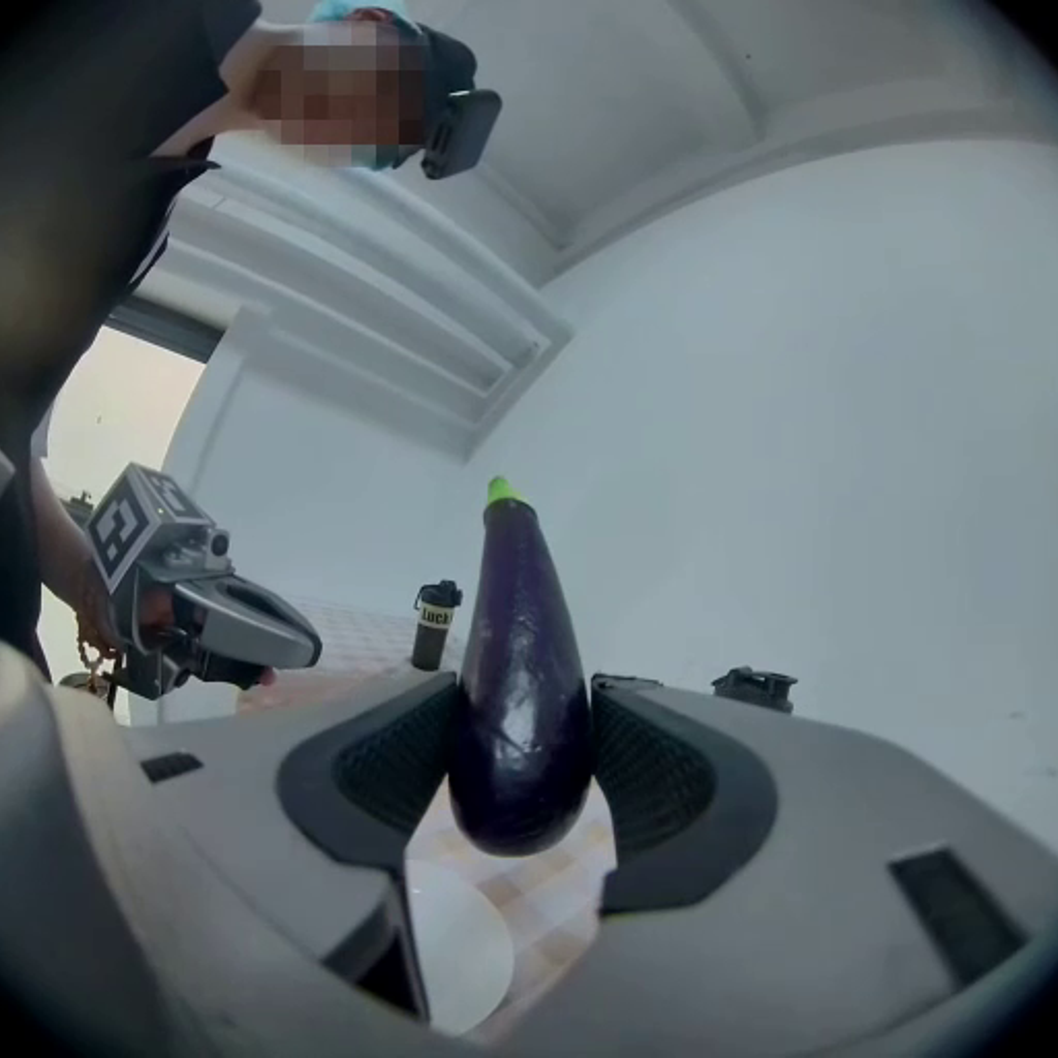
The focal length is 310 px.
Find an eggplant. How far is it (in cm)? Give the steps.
Pixel: (519, 664)
Edge pixels: (463, 667), (581, 667)
Span in the image = 581 − 463 = 118 px
Physical span ≈ 4.2 cm
Depth = focal length × physical span ÷ span in the image = 310 × 4.2 ÷ 118 = 11.0 cm
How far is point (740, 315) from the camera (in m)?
0.57
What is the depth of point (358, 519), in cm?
109.0
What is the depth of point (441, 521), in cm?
130.5
